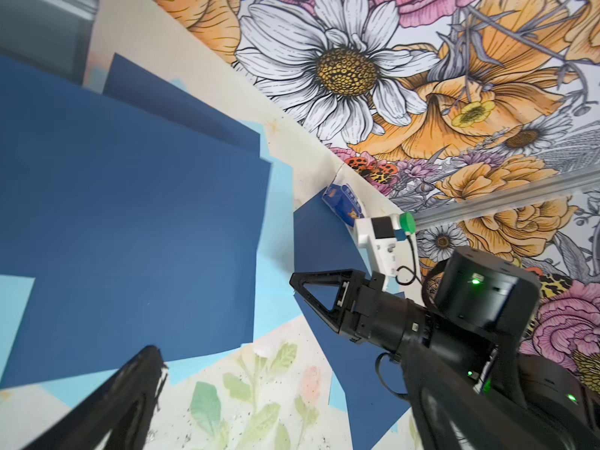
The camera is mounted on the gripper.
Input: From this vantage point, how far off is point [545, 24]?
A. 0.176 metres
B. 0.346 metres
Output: B
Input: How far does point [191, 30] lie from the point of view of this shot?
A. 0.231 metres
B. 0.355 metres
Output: B
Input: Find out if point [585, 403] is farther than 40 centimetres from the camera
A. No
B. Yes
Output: A
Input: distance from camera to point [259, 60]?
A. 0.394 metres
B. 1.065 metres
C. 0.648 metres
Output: A
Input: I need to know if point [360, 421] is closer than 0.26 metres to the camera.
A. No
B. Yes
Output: A
